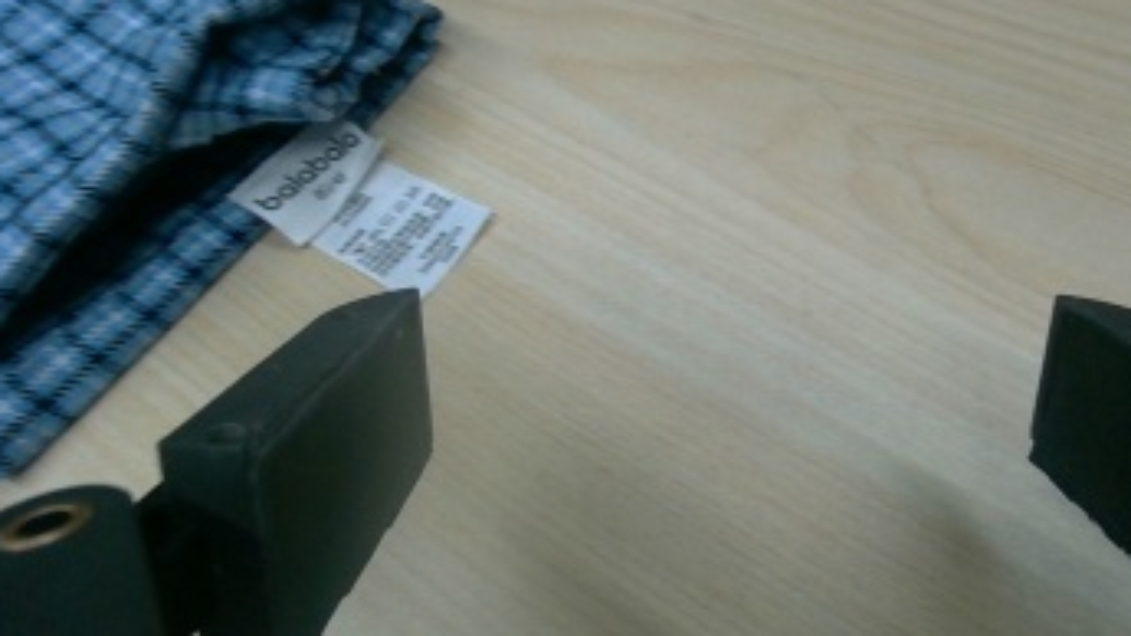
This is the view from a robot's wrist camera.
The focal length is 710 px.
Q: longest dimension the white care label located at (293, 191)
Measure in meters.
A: 0.028 metres
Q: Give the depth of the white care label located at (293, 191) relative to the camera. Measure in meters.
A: 0.150 metres
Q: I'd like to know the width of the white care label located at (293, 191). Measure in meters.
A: 0.018 metres
